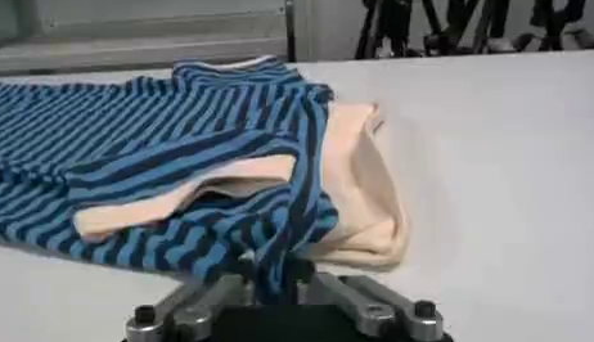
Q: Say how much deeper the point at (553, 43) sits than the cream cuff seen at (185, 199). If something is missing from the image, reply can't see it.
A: Looks like 0.881 m.
